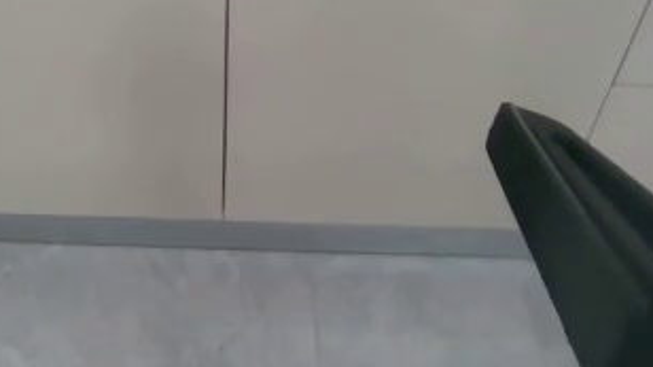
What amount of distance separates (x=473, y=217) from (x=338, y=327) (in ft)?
0.745

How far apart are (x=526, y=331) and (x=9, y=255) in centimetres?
72.9

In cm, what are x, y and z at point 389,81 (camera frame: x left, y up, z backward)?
(-6.4, 11.2, -77.7)

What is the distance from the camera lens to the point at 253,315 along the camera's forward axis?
37.19 inches

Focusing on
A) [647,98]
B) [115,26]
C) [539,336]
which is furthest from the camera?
[539,336]

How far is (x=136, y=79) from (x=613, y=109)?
530 mm

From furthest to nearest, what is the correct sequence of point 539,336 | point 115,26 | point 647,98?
1. point 539,336
2. point 647,98
3. point 115,26

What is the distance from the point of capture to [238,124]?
2.626 feet

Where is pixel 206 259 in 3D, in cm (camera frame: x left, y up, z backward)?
(17.9, -11.2, -100.3)

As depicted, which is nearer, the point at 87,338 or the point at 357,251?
the point at 87,338

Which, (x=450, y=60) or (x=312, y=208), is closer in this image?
(x=450, y=60)

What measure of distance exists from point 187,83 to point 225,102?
0.164 feet

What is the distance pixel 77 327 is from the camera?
890 mm

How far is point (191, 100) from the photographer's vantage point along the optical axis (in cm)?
76.9

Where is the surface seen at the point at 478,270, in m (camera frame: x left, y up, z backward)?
(-0.208, -0.123, -1.047)

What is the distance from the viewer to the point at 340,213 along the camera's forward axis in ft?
2.998

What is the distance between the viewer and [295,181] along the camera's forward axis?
0.870 meters

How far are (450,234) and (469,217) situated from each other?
0.315 feet

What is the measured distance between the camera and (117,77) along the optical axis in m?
0.735

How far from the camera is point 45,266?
953 millimetres

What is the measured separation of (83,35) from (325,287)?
495 mm

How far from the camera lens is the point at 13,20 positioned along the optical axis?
26.34 inches

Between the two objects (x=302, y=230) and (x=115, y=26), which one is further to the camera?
(x=302, y=230)
